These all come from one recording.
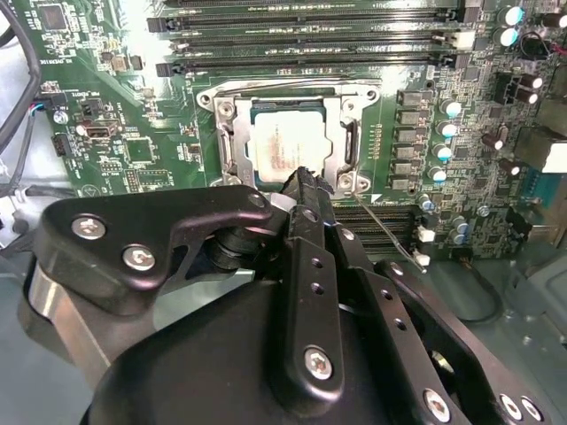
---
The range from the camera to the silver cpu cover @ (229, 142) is 20.6 cm.
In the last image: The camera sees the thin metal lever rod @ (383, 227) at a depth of 23.8 cm.
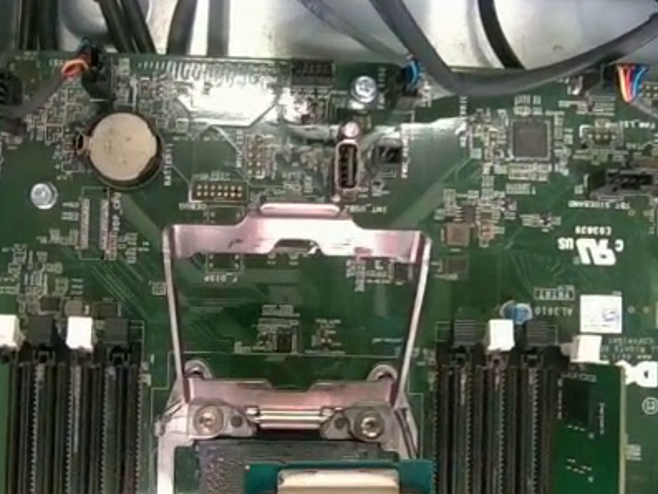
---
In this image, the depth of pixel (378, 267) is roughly 19.8 cm.
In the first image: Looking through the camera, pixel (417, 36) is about 17.9 cm away.
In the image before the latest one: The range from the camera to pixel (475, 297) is 22.3 cm.
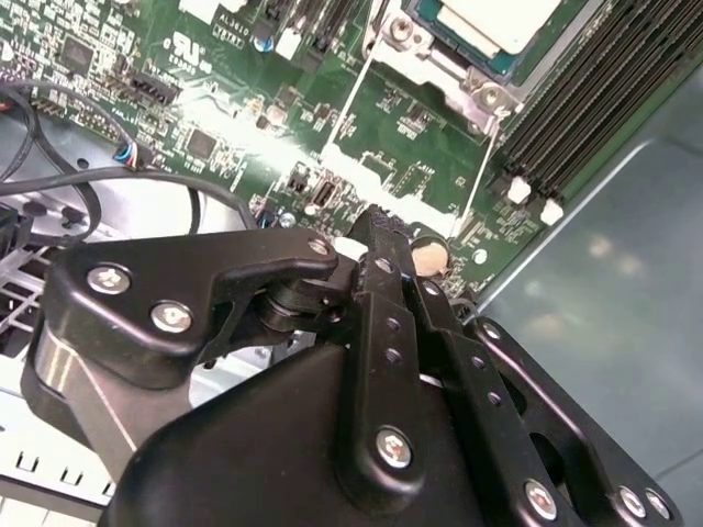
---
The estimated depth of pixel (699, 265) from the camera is 14.4 cm.
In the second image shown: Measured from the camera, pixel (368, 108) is 20.4 cm away.
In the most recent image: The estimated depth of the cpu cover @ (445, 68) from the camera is 17.4 cm.
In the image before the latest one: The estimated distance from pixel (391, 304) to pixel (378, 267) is 1.2 cm.
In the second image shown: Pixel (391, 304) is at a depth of 19.7 cm.
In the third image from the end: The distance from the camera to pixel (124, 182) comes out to 22.7 cm.
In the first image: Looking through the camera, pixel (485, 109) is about 20.0 cm away.
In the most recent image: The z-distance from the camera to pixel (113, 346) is 6.4 cm.
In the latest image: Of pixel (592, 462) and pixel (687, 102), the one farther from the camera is pixel (687, 102).
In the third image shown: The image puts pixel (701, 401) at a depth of 12.1 cm.
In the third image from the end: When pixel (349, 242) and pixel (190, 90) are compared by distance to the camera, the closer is pixel (349, 242).
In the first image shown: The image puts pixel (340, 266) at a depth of 10.8 cm.
